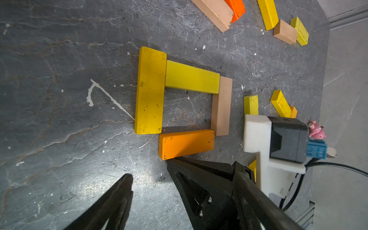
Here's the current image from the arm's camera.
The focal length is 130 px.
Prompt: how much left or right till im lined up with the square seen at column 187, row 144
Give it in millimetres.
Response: 5mm right

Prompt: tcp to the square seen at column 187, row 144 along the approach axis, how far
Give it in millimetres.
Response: 72mm

